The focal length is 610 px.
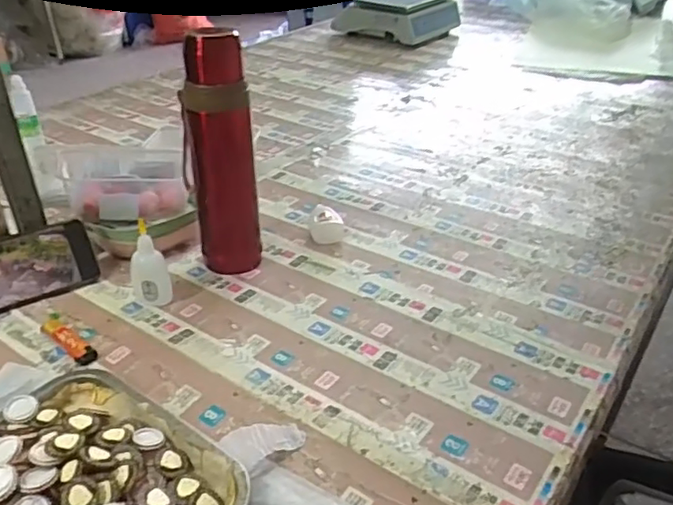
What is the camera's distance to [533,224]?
2.802 ft

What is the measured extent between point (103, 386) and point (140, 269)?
0.492 feet

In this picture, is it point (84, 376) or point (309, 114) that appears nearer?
point (84, 376)

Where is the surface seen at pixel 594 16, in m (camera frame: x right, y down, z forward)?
(0.729, -0.668, 1.735)

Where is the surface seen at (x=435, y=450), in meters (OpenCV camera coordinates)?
(0.083, 0.165, 0.512)

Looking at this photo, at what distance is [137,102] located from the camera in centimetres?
130.7

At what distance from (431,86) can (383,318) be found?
0.882 metres

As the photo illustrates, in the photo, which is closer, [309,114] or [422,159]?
[422,159]

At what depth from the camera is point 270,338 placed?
638 mm

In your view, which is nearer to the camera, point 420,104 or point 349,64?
point 420,104

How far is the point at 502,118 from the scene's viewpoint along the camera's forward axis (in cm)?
123.6

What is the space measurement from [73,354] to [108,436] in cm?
15.5

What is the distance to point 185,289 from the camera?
71.8 centimetres

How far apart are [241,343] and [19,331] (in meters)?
0.238

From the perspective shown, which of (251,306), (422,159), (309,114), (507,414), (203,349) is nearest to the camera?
(507,414)

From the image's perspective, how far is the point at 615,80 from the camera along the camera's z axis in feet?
4.773

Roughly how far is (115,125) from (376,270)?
0.715 meters

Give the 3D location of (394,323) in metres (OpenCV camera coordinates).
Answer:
(0.063, 0.076, 0.658)

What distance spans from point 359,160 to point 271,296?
1.373 ft

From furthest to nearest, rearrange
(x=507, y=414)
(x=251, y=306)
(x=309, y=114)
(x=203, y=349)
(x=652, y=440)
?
(x=652, y=440) > (x=309, y=114) > (x=251, y=306) > (x=203, y=349) > (x=507, y=414)

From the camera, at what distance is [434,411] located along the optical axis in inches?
21.60

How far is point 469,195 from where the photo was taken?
0.931 meters

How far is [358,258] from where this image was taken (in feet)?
2.547
